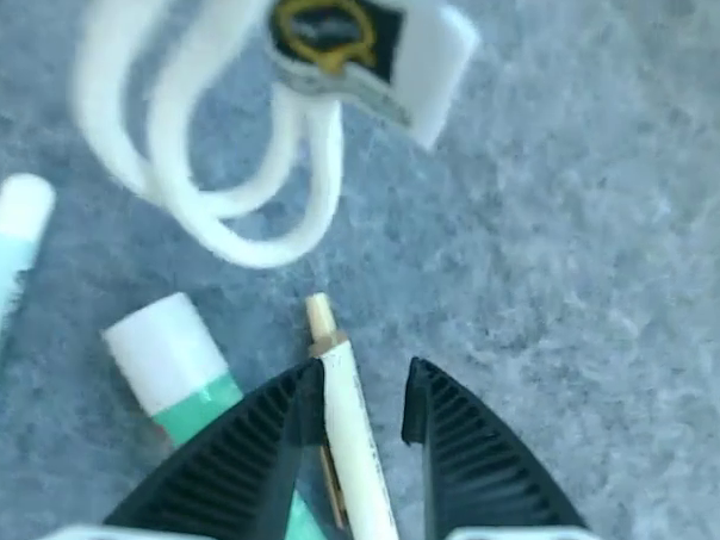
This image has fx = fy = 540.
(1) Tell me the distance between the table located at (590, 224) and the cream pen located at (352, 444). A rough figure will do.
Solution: Around 9 cm
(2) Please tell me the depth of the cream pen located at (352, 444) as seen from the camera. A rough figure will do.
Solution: Around 13 cm
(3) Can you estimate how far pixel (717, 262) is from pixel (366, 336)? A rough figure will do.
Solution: Around 11 cm
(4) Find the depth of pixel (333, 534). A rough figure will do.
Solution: Around 14 cm
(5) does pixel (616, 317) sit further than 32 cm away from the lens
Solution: No
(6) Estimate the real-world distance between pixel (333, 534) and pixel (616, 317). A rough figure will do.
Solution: Around 10 cm
